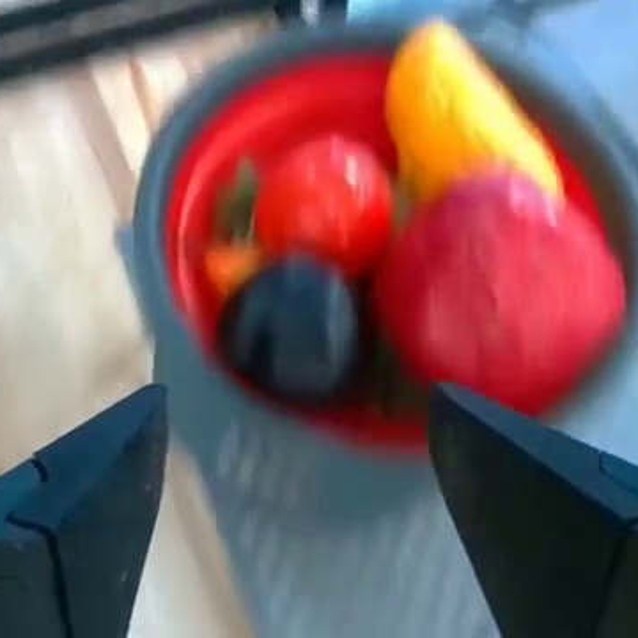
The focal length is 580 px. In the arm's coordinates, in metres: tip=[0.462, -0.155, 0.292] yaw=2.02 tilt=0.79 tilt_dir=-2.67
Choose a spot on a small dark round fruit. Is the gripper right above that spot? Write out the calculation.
Small dark round fruit: at (287, 319)
Spot straight below the gripper: (293, 482)
Offset right in the image: about -0.001 m
Offset up in the image: about 0.051 m
Image right, in the arm's axes = (cos(yaw), sin(yaw)) = (cos(2.02), sin(2.02)) = (-0.434, 0.901)
Image up, in the arm's axes = (-sin(yaw), cos(yaw)) = (-0.901, -0.434)
Move = offset right * image right + offset up * image up = -0.001 * (-0.434, 0.901) + 0.051 * (-0.901, -0.434) = (-0.046, -0.023) m
Target = tip + move = (0.462, -0.155) + (-0.046, -0.023) = (0.416, -0.178) m
Distance to move = sqrt((-0.046)^2 + (-0.023)^2) = 0.051 m
Lined up (within 0.02 m)? 0.051 >= 0.02, so no
